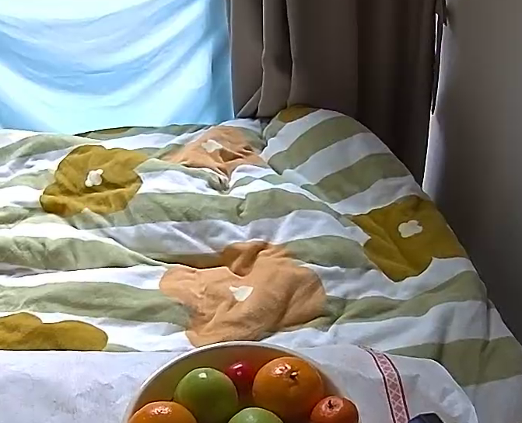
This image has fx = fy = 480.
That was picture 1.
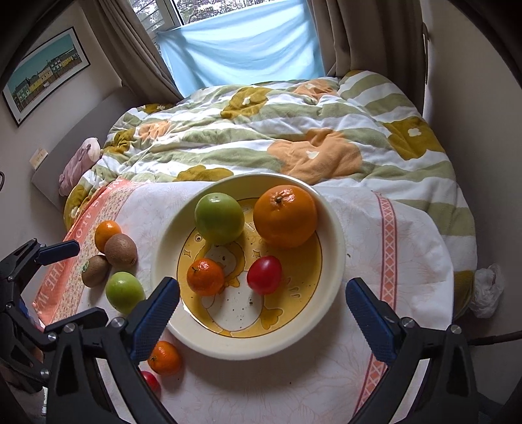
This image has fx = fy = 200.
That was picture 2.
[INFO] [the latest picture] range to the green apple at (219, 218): 187 millimeters
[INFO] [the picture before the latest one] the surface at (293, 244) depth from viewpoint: 867 millimeters
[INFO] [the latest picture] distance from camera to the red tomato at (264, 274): 163 millimeters
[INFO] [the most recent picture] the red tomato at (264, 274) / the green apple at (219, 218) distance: 67 millimeters
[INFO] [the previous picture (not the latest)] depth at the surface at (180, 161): 1145 millimeters
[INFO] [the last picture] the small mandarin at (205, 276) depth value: 170 millimeters
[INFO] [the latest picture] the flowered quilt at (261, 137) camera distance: 640 millimeters
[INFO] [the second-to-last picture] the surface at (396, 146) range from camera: 1472 millimeters
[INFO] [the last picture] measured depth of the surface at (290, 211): 165 millimeters
